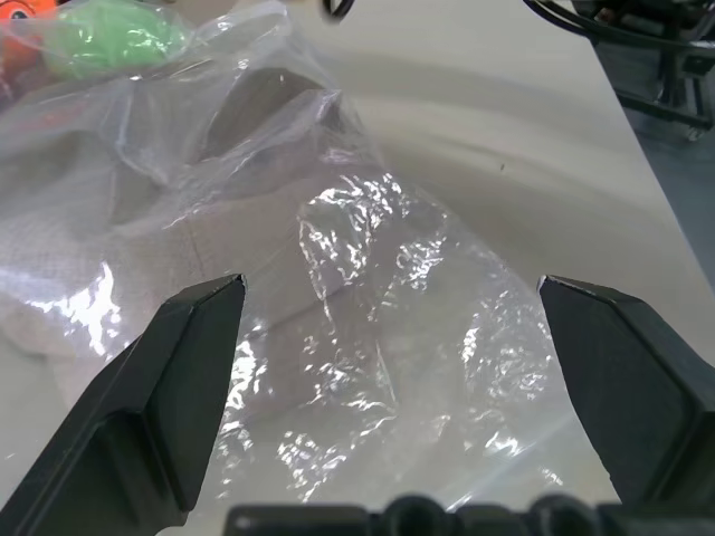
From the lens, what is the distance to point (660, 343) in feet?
0.22

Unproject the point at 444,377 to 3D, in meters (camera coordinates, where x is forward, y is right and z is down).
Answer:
(0.174, 0.034, 0.043)

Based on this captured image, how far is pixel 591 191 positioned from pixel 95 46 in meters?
0.30

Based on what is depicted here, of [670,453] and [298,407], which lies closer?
[670,453]

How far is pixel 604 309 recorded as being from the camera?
7.8cm

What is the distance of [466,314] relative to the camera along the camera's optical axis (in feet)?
0.63

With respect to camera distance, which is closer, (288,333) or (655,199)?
(288,333)

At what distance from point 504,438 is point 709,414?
112 millimetres

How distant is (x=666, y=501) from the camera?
64mm

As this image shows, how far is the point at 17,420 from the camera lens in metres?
0.15

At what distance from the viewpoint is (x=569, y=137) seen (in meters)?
0.29

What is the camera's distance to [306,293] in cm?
17.8

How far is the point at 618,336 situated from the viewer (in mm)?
75

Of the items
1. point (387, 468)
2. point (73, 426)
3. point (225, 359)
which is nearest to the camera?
point (73, 426)

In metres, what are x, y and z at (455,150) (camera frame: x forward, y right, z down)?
(0.268, 0.060, -0.073)

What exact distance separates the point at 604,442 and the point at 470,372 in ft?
0.33

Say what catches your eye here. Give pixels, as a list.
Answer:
- cap [78,268]
- wrinkled film [379,279]

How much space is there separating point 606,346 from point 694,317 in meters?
0.17
